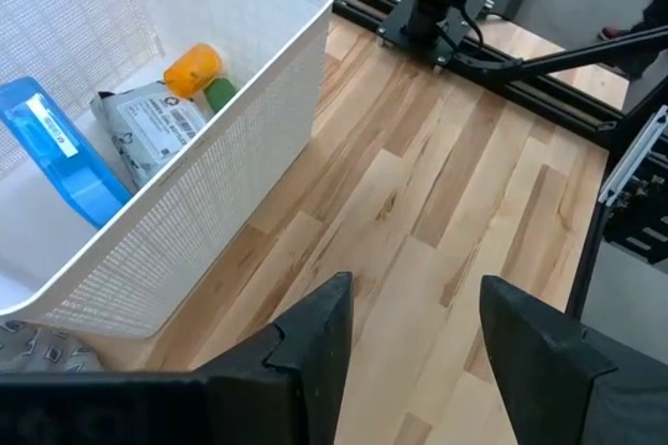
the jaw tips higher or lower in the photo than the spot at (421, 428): Higher.
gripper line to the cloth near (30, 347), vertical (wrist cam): 0.177 metres down.
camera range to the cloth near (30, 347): 0.367 metres.
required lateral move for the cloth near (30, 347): Left.
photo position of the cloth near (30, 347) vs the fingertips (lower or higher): Lower.
